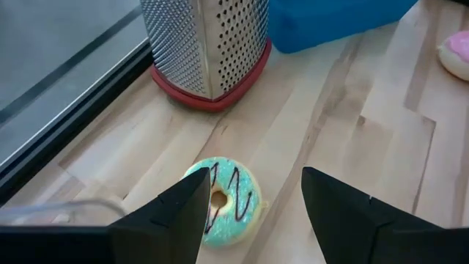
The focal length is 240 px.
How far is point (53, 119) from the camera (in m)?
0.26
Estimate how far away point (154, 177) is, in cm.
25.1
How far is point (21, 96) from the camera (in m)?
1.29
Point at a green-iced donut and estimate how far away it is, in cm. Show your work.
Pixel: (225, 199)
Edges: (214, 157), (238, 241)
Apparent size = sqrt((238 - 214)**2 + (241 - 157)**2) = 87 px
True size ~ 7.9 cm
Distance = focal length * true size / apparent size = 240 * 7.9 / 87 = 21.8 cm
